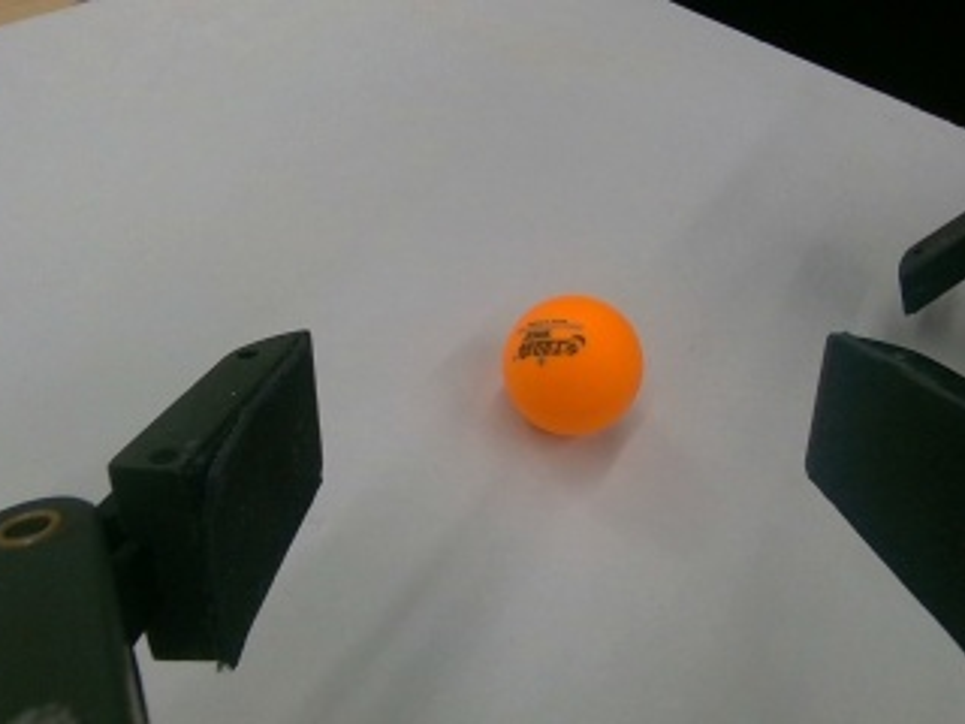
<question>Point to the ball, then give the depth in centimeters.</question>
<answer>577,366, 17.1 cm</answer>
